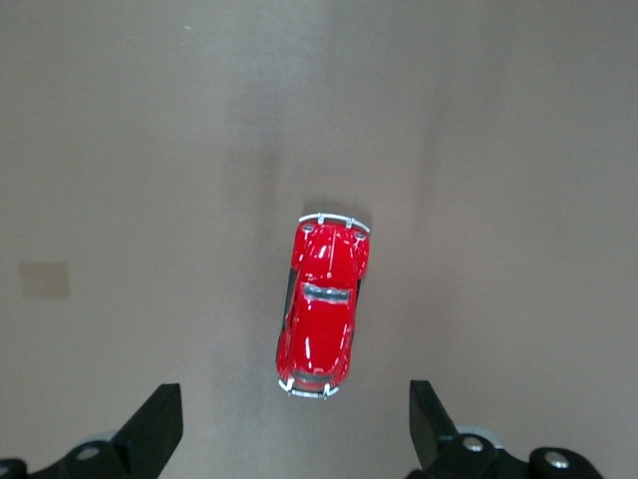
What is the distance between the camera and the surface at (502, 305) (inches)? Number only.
10.1
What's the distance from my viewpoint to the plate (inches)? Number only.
No plate in this image
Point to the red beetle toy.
(321, 306)
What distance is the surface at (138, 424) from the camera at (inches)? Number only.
4.7
